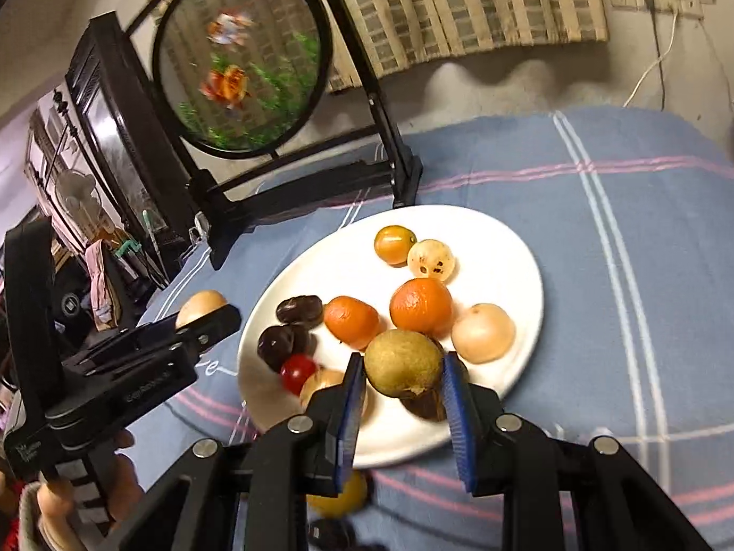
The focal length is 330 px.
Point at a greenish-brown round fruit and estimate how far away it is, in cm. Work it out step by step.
Pixel: (404, 363)
Endpoints: (365, 364), (443, 364)
Size in the image = 443 - 365 = 78 px
True size: about 2.7 cm
Depth = focal length * true size / size in the image = 330 * 2.7 / 78 = 11.4 cm
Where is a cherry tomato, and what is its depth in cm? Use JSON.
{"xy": [298, 373], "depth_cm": 22.5}
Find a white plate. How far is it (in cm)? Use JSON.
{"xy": [506, 256], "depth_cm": 25.2}
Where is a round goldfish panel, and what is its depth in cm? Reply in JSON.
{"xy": [244, 59], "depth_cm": 31.4}
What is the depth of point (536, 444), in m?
0.065
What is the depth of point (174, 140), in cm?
40.3
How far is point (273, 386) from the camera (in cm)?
24.3
